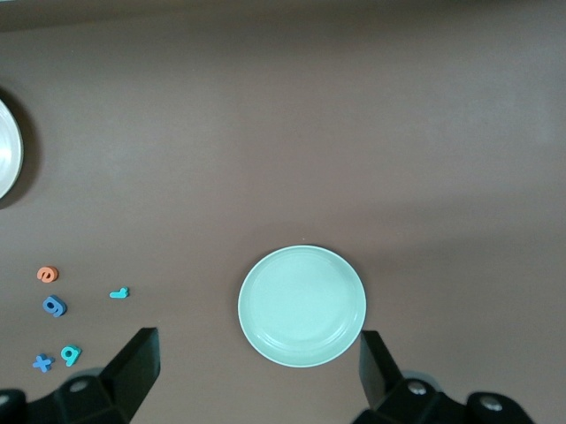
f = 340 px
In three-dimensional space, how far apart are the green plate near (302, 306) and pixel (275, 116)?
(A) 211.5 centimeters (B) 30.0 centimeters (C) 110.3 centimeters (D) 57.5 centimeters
B
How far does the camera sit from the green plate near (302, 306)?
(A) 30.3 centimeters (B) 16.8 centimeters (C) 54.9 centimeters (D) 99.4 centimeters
C
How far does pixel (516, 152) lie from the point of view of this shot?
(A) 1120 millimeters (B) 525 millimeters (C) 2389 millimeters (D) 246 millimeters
B
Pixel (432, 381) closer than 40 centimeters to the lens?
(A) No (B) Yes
A
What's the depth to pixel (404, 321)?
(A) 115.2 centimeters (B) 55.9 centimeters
B
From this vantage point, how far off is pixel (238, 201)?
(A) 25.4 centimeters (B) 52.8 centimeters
B
